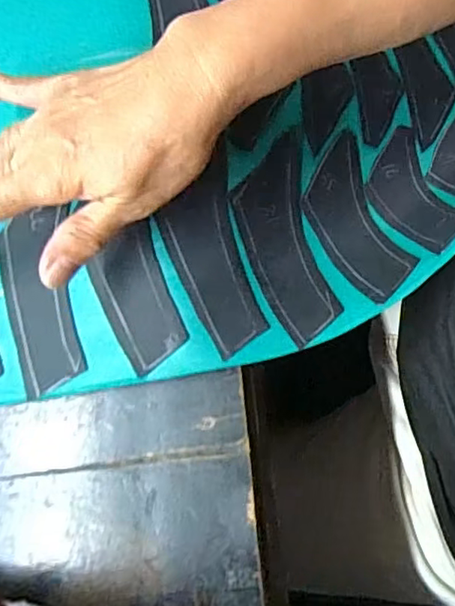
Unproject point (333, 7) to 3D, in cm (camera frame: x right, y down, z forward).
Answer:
(5.2, -14.6, 26.7)

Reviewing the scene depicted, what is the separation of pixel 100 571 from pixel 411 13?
1.079 feet

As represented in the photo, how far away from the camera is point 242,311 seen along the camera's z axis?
1.080 feet

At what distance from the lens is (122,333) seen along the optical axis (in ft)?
1.106

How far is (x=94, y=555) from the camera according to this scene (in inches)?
13.24

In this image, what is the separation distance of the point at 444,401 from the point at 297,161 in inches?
7.05

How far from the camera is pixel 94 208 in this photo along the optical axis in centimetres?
30.1

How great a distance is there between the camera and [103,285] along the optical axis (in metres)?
0.342

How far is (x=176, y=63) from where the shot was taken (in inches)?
10.90

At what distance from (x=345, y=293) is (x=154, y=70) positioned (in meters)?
0.153

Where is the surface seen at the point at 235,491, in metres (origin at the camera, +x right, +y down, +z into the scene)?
(0.009, 0.096, 0.327)

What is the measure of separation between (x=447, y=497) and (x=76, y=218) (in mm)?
311

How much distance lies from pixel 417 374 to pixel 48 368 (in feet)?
0.738

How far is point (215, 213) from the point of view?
0.343 metres

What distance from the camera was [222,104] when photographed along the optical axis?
278mm

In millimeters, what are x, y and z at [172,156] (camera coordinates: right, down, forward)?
(-24, -72, 285)

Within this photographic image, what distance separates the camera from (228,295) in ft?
1.087
